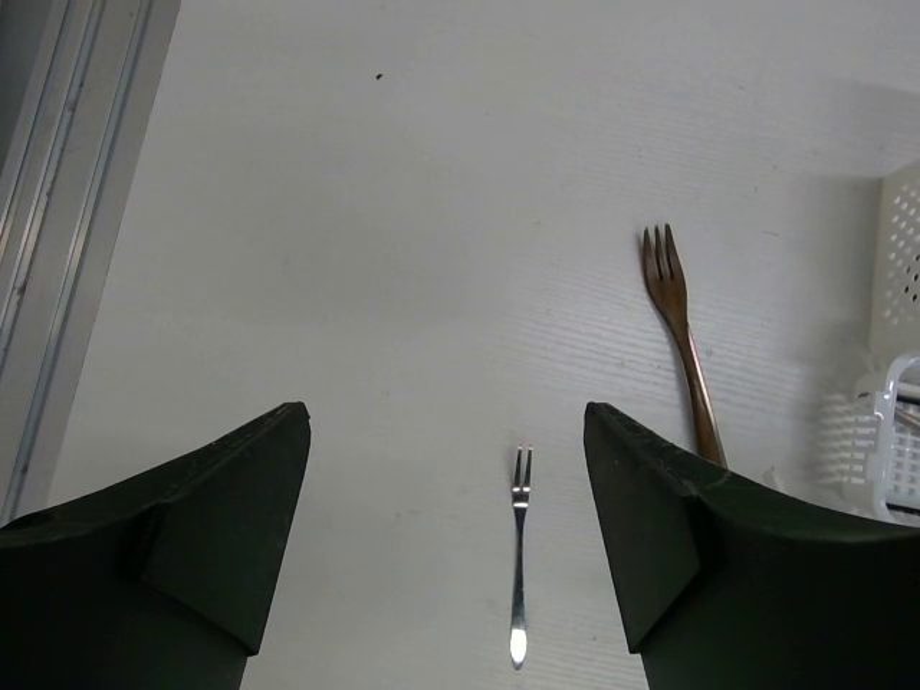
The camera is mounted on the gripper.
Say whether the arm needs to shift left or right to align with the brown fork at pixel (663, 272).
Right.
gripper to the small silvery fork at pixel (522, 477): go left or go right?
Right.
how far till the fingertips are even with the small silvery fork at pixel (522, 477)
7.0 cm.
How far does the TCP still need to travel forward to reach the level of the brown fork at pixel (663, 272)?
17.5 cm.
